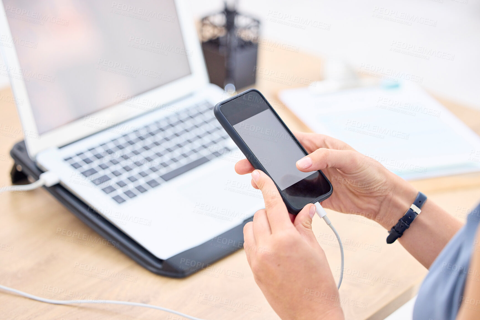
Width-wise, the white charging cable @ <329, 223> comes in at 0.3 cm.
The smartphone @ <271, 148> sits 58.9 cm from the camera.
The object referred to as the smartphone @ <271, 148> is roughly 13.0 cm long.
